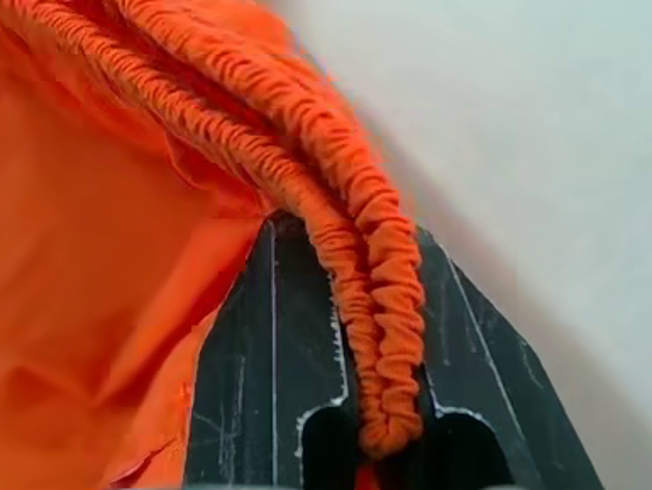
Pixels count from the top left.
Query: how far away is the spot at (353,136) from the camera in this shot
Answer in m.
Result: Maybe 0.074 metres.
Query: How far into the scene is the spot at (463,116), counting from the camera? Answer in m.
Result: Somewhere near 0.191 metres.
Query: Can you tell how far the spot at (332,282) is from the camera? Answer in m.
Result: Looks like 0.069 metres.
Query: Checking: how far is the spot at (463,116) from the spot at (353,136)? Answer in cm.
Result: Close to 12.6 centimetres.
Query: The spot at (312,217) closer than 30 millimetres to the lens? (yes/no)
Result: no
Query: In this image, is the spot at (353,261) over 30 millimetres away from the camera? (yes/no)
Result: yes
